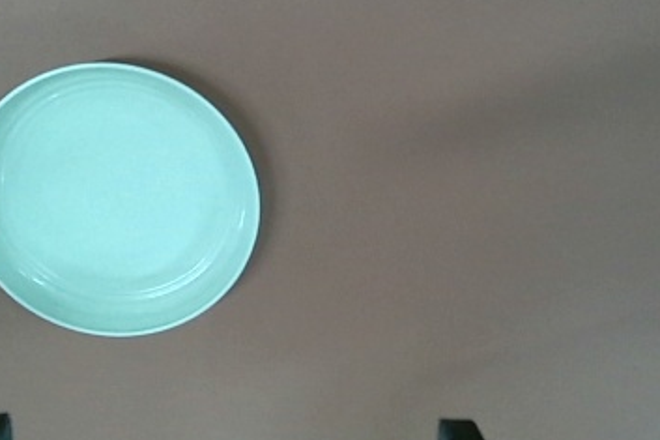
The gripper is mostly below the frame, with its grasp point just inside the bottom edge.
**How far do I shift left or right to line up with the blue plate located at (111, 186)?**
101 mm to the left

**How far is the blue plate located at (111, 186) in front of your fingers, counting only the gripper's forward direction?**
approx. 338 mm

